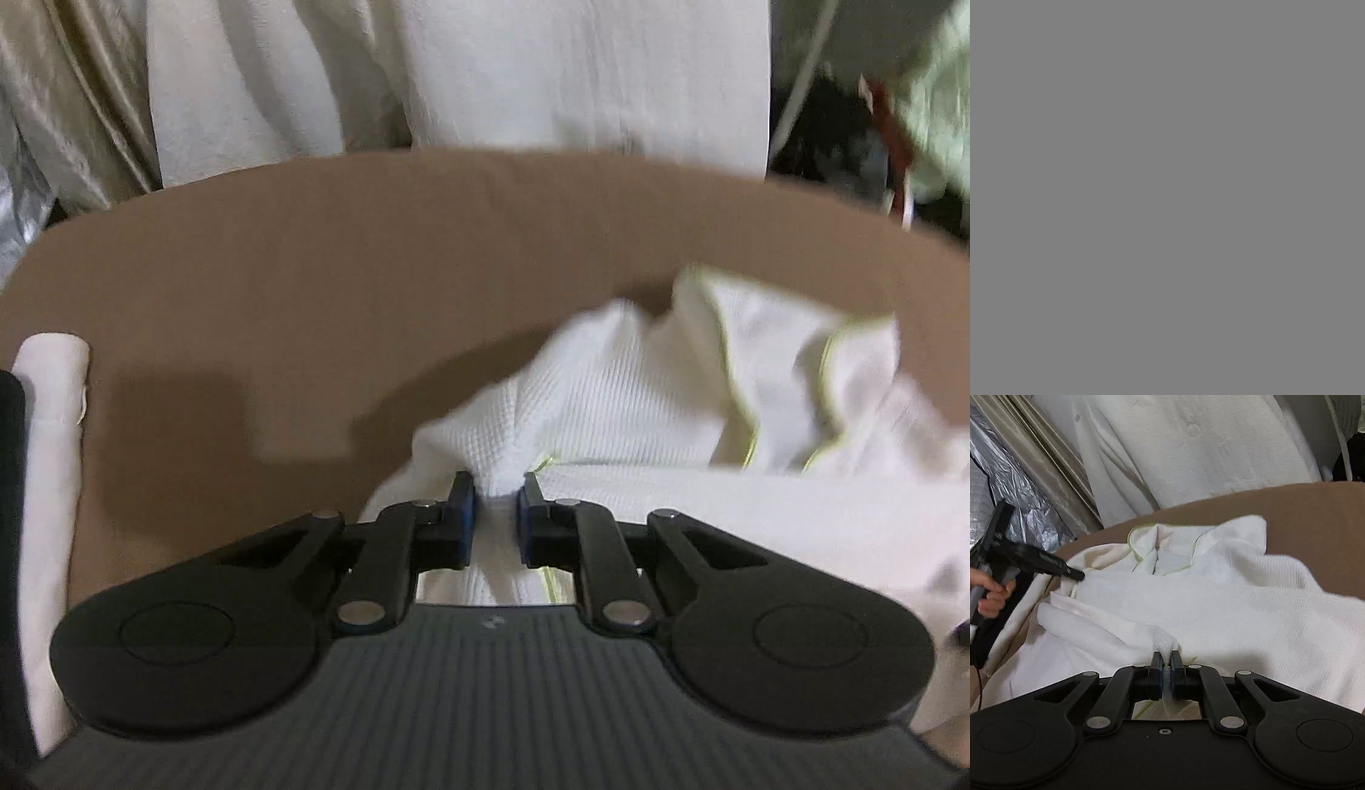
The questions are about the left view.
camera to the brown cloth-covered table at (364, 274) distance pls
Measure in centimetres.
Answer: Its depth is about 28.8 centimetres.
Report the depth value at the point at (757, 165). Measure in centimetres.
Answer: 47.4 centimetres or so.
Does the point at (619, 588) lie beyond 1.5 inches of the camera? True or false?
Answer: True
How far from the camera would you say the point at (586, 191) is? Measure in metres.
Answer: It's about 0.324 metres away.
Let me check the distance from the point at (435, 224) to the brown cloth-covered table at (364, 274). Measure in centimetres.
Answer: Somewhere around 6.2 centimetres.
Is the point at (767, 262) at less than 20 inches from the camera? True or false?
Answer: True
